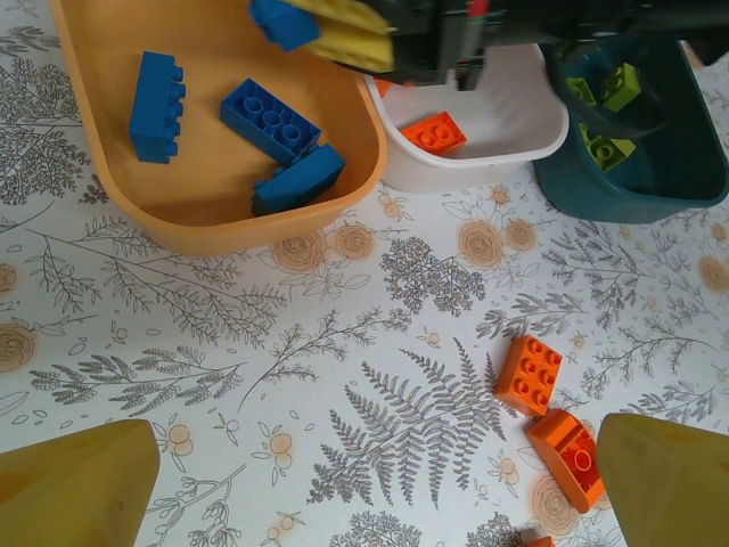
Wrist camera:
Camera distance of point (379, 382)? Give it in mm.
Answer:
Estimated at 296 mm.
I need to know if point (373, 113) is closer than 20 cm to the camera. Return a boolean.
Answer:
False
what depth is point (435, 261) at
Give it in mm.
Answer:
Approximately 340 mm.
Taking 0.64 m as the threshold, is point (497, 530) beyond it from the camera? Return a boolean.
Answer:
False
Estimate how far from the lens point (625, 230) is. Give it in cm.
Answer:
I'd estimate 41.4 cm.
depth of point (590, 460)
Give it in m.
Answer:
It's about 0.300 m away.
